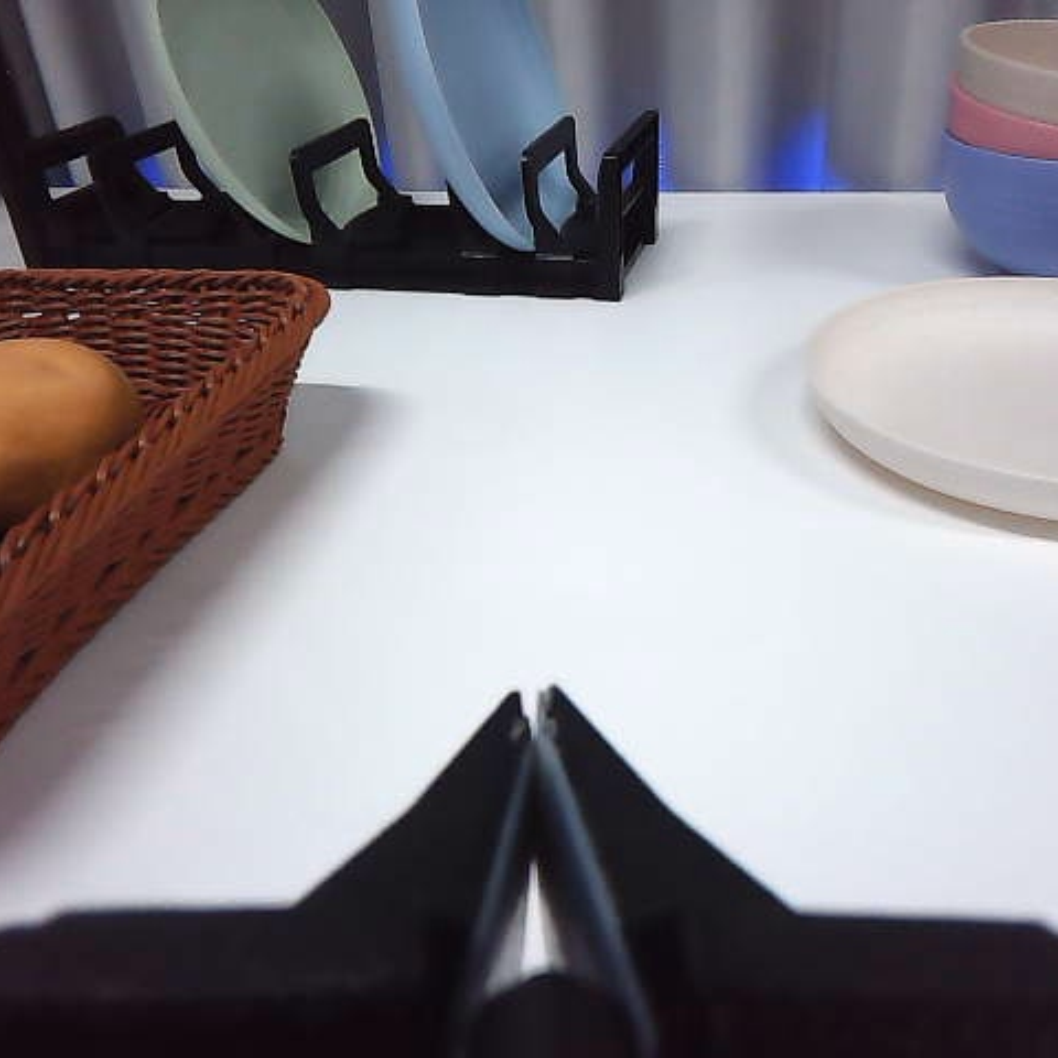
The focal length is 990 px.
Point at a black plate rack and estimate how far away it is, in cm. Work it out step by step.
Location: (117, 221)
Edge pixels: (10, 212), (655, 204)
Size in the image = √((655 - 10)² + (212 - 204)²) = 645 px
True size ≈ 40.3 cm
Distance = focal length · true size / size in the image = 990 · 40.3 / 645 = 61.9 cm
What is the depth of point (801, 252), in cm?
60.8
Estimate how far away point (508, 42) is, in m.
0.613
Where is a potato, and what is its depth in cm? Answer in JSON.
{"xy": [1, 424], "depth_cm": 32.0}
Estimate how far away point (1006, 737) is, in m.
0.269
